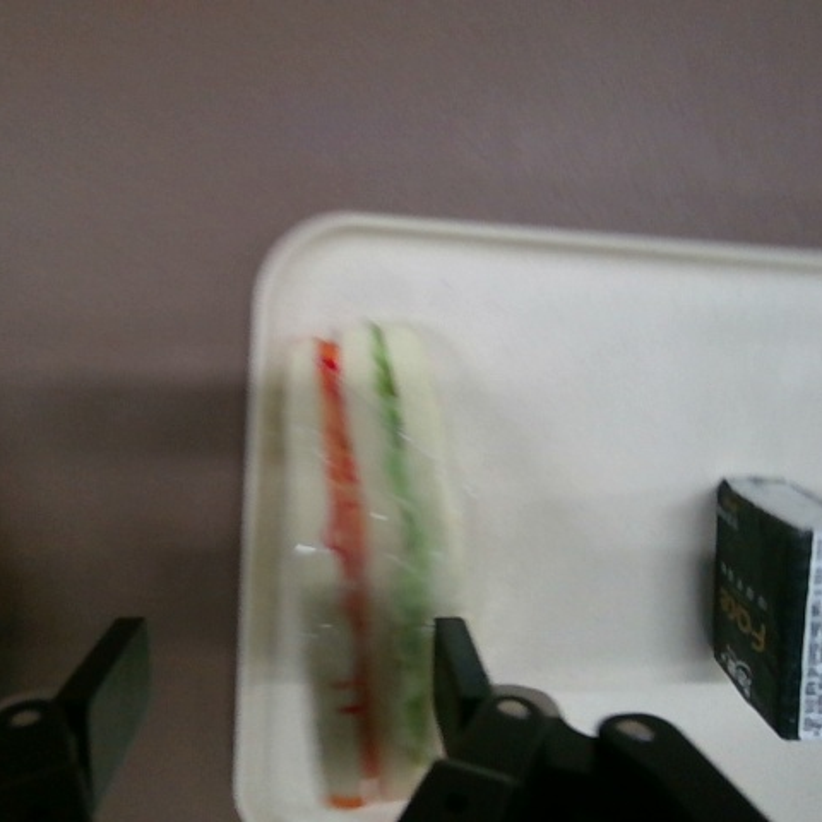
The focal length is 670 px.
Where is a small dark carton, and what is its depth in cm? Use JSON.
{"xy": [790, 608], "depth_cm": 21.4}
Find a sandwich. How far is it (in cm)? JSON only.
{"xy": [367, 567], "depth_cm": 18.7}
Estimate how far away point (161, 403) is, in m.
0.260
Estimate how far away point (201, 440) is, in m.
0.262
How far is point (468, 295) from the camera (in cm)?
24.6
